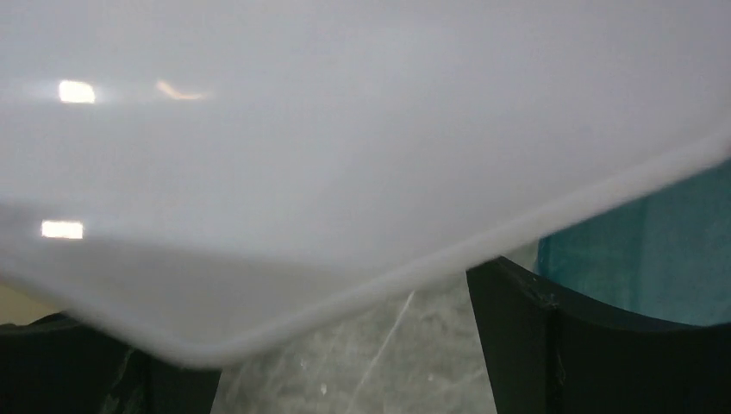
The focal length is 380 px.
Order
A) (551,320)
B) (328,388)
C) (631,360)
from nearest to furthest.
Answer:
(631,360) < (551,320) < (328,388)

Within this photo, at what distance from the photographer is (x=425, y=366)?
32.7 cm

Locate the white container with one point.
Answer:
(344, 129)

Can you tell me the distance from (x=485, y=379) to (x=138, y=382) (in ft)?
0.993

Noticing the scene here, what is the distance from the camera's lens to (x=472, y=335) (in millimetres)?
320

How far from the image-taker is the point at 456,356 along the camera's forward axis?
1.058 ft

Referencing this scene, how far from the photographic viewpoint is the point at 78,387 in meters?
0.064

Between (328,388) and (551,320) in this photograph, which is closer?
(551,320)

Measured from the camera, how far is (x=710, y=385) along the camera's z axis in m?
0.046

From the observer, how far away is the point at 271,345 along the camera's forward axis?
35.1 cm

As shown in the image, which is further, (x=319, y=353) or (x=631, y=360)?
(x=319, y=353)

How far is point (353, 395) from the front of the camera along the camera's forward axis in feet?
1.107

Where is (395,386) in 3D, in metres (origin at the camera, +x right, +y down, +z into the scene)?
(0.020, 0.161, 0.331)

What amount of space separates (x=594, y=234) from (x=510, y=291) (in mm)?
246

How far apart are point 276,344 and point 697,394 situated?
1.133ft

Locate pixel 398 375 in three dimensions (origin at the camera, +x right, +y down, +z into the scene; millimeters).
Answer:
(23, 151, 331)

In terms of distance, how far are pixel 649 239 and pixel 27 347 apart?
365 mm

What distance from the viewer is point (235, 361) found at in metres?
0.356
